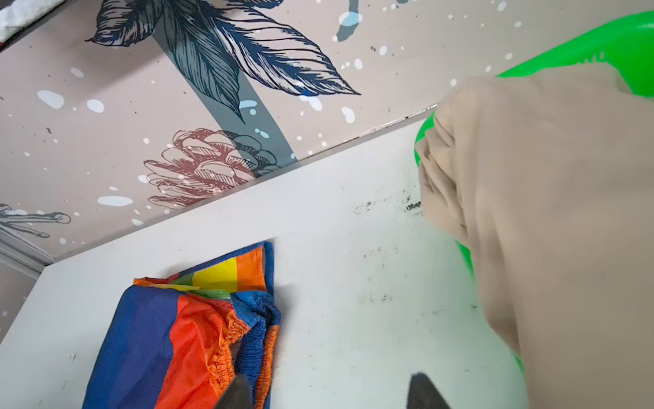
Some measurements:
nearest pick (the point at 368,267, the point at 89,185) ... the point at 368,267
far object the point at 345,373 vs the point at 236,269 ... the point at 236,269
the point at 264,200 camera distance ... 539 mm
camera depth of the point at 83,74 ... 491 mm
